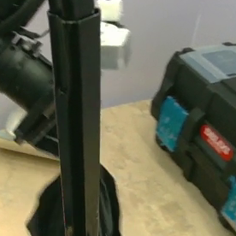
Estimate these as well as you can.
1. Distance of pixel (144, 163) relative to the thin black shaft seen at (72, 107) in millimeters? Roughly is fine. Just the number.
698
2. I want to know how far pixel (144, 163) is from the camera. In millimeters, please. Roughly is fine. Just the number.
763
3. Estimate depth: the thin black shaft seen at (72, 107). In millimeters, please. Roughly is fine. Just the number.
74
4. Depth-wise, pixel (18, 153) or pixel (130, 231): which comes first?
pixel (130, 231)
